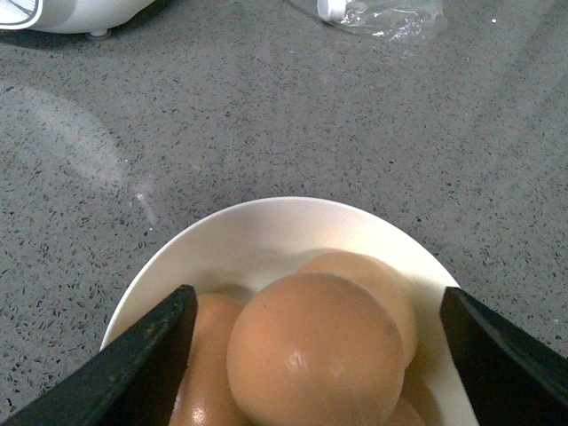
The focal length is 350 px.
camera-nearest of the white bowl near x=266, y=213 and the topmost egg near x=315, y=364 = topmost egg
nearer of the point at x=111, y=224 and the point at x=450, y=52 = point at x=111, y=224
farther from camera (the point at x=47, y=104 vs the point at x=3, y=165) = point at x=47, y=104
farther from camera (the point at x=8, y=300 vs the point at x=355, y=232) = point at x=8, y=300
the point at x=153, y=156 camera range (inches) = 8.1
